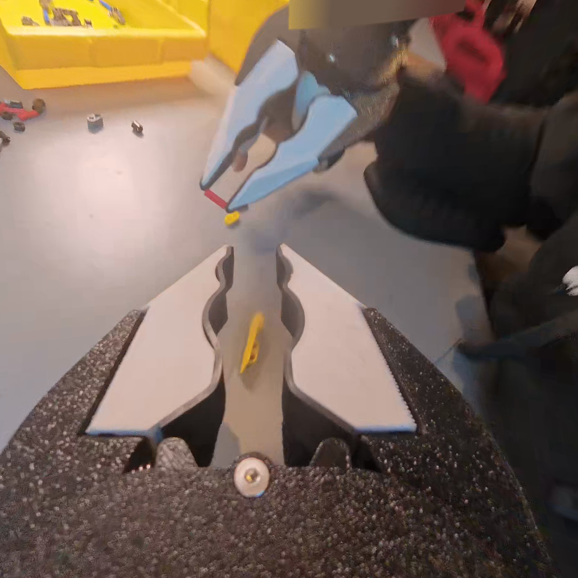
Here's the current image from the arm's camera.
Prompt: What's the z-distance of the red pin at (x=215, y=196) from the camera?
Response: 8.4in

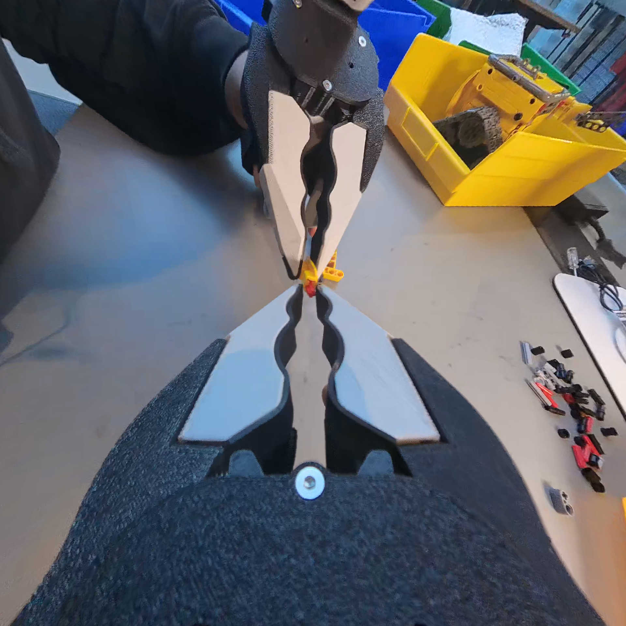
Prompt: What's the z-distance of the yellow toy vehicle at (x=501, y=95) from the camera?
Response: 12.8in

